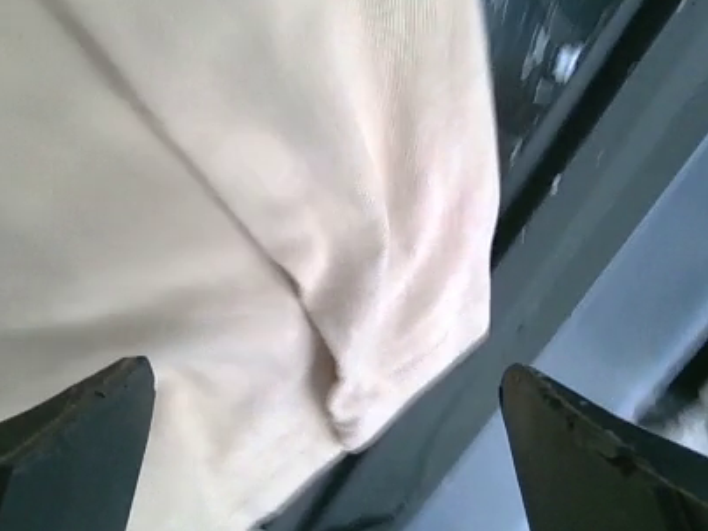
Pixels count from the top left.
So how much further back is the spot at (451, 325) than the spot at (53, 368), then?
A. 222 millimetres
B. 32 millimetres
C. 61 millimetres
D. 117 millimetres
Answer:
D
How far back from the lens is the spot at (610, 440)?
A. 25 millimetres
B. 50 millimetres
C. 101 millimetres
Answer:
C
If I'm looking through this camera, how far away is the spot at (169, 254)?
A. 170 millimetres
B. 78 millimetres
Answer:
A
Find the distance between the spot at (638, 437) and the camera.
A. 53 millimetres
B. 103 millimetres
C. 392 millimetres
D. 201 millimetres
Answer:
B
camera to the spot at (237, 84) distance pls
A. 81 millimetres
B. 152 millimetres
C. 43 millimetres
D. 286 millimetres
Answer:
B
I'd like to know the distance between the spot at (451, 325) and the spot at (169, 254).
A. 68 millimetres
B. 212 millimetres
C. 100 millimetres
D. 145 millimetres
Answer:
D
